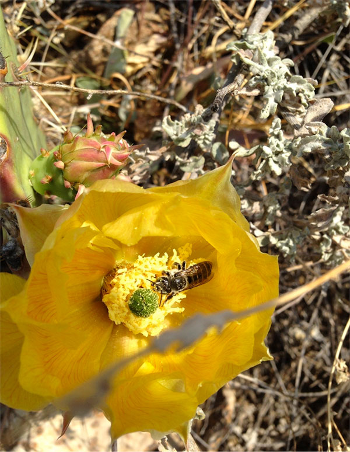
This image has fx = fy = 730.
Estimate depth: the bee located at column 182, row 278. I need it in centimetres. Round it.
approximately 17 centimetres
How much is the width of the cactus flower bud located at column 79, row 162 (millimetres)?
approximately 13 millimetres
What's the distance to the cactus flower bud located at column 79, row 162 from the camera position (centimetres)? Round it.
approximately 16 centimetres
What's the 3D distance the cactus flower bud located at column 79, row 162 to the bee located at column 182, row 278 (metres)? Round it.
approximately 0.03 metres
